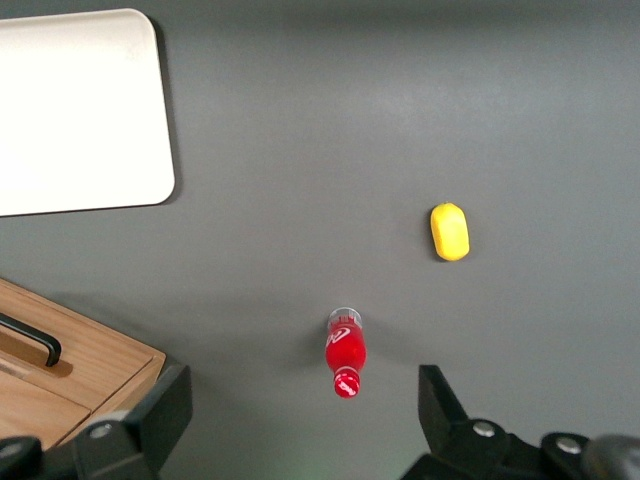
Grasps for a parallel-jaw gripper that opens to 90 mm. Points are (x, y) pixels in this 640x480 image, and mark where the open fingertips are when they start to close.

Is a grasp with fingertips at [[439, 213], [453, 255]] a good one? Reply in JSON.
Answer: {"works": false, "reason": "too_narrow"}

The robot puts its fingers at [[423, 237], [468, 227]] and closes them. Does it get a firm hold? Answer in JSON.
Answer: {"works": true}

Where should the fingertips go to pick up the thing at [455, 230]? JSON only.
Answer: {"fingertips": [[444, 261], [450, 200]]}

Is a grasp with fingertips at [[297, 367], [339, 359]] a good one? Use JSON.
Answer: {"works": false, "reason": "finger_hits_object"}

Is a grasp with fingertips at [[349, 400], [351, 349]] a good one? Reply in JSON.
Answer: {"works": true}

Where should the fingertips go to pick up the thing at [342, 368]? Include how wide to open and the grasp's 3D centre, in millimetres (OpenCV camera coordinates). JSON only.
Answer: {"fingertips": [[316, 369], [376, 371]], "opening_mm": 68, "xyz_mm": [25, 148, 439]}

